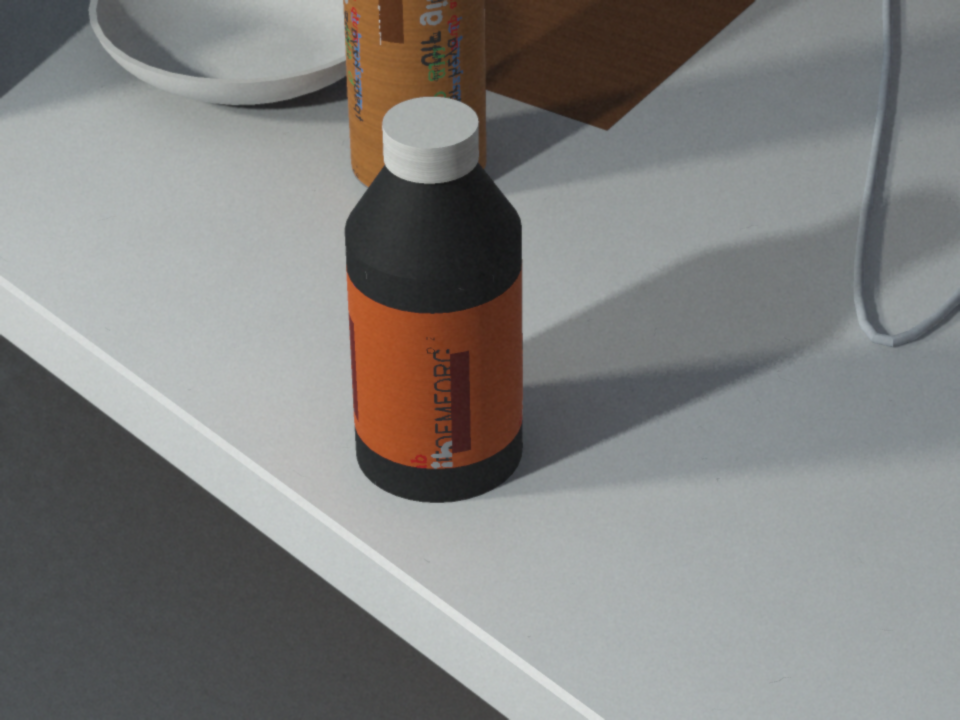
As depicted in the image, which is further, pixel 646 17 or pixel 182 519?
pixel 182 519

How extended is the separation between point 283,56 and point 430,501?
28.9 centimetres

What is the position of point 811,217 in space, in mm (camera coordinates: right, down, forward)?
(127, -55, 1034)

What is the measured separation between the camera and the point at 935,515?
895mm

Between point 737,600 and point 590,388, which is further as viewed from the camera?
point 590,388

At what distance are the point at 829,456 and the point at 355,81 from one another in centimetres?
23.9

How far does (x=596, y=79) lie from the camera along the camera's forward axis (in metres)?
1.115

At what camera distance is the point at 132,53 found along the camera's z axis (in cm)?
111.4

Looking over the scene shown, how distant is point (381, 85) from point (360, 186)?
5.7cm

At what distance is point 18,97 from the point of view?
3.640 ft

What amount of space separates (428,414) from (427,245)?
0.208ft

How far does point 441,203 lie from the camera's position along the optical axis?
84.4 cm

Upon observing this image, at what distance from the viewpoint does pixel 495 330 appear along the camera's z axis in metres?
0.869

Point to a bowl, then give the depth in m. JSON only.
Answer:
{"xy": [226, 46], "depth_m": 1.131}

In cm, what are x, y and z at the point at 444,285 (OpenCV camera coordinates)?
(-1.1, -2.3, 84.8)

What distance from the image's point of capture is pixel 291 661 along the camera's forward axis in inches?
75.29

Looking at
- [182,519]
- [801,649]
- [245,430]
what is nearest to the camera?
[801,649]

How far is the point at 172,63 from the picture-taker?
1121mm
